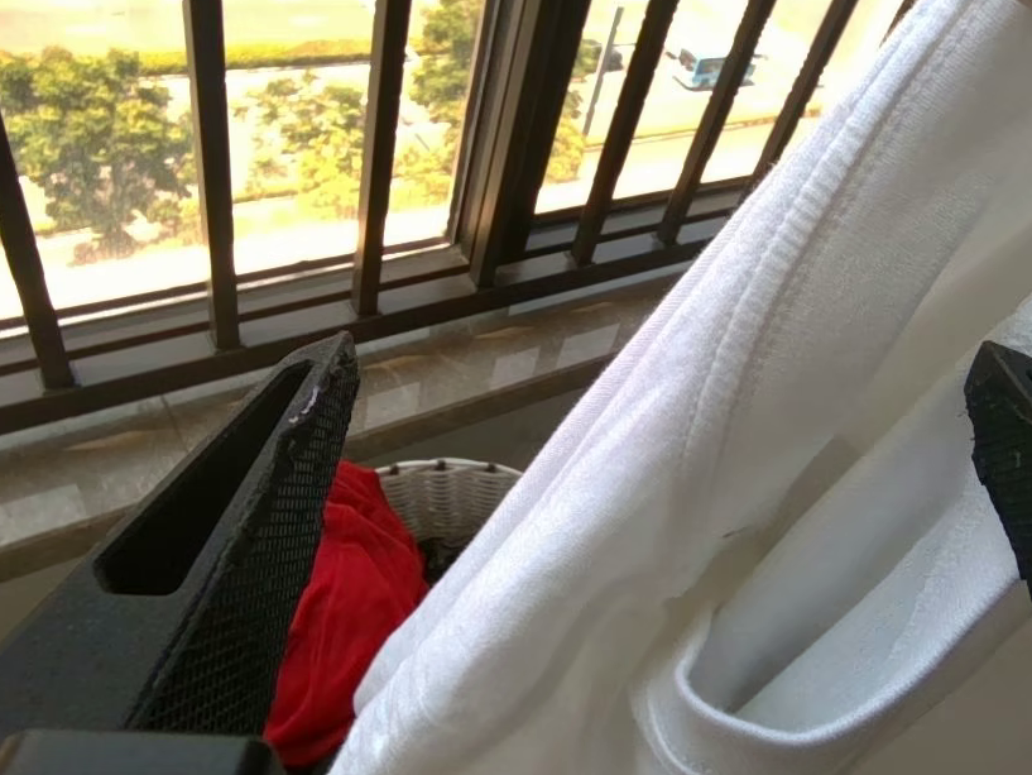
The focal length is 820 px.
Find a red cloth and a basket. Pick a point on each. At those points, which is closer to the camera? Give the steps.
Red cloth: at (364, 592), depth ≈ 54.5 cm
Basket: at (442, 491), depth ≈ 69.1 cm
Depths: 54.5 < 69.1
Closer: red cloth
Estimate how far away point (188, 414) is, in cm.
70.1
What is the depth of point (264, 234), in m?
0.682
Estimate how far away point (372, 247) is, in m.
0.715
